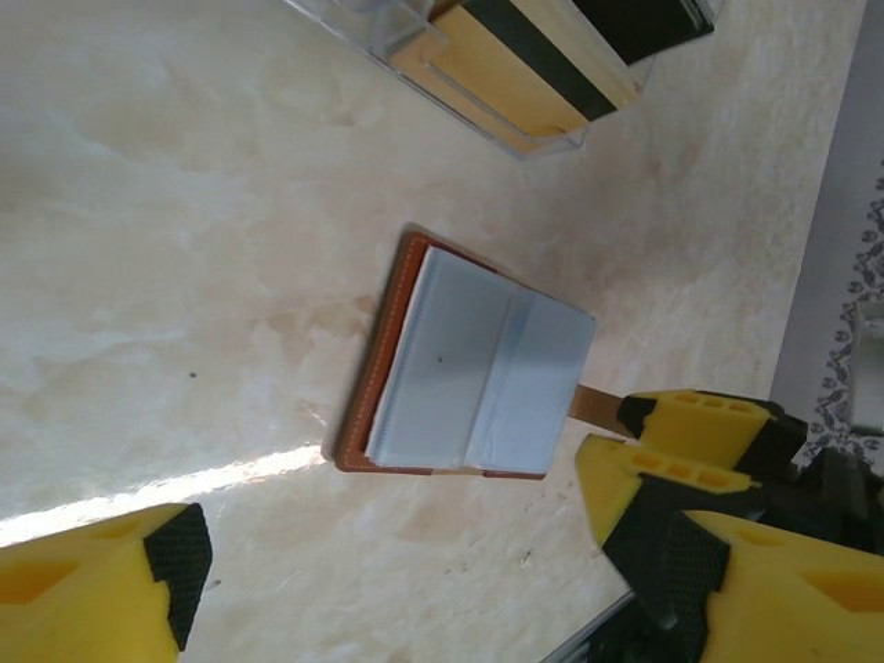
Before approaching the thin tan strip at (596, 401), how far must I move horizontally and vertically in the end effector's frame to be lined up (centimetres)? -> right: 9.7, then down: 11.0
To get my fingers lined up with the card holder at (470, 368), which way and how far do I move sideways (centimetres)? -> right: 1.6
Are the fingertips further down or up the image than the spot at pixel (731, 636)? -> up
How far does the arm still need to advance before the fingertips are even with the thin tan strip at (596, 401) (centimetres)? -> 21.3
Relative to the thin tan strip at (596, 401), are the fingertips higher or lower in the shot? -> lower
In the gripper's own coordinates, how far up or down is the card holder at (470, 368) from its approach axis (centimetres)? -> down: 5.4
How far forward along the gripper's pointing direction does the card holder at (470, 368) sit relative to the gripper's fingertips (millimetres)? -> 155
